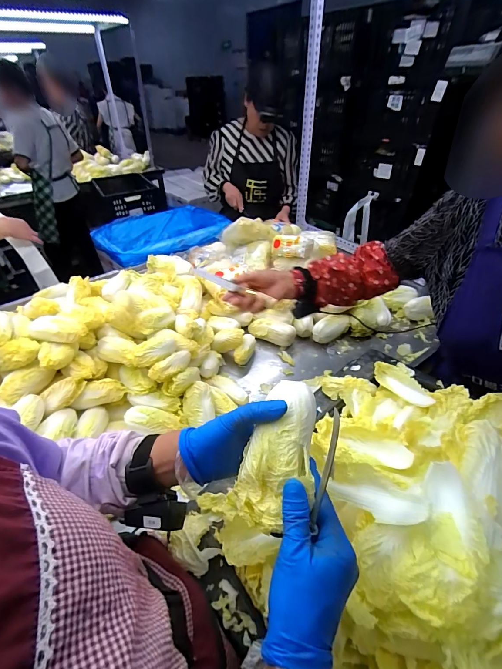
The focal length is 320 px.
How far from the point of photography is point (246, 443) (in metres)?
0.340

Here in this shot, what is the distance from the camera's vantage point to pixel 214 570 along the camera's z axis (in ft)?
1.327

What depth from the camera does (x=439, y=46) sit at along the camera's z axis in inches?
52.12

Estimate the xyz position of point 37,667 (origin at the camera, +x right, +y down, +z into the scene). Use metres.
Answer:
(-0.108, 0.169, 0.149)

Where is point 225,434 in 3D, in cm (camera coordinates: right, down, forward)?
(-2.8, 11.1, 34.0)

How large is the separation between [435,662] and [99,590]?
34.4 centimetres

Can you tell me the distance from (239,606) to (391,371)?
498 mm

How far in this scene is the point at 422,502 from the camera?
0.344m

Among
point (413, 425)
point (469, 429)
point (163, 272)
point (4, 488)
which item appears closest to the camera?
point (4, 488)

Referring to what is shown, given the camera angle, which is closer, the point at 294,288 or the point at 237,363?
the point at 294,288

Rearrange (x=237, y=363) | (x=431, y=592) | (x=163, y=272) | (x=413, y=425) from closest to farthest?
(x=431, y=592) → (x=413, y=425) → (x=237, y=363) → (x=163, y=272)

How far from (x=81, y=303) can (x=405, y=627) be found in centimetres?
88.6

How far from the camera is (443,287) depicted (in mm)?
695

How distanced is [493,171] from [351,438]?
0.823 metres

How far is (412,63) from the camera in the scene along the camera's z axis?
1.460 meters

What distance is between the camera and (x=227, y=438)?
34.0cm

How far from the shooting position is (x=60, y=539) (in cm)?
19.8

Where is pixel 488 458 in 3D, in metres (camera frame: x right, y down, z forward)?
(0.309, 0.164, 0.410)

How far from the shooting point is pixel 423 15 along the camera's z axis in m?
1.375

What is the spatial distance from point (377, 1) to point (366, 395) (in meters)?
1.810

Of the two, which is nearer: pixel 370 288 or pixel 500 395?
pixel 500 395

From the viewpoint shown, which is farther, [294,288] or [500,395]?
[294,288]

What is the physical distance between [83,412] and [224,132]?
1702mm
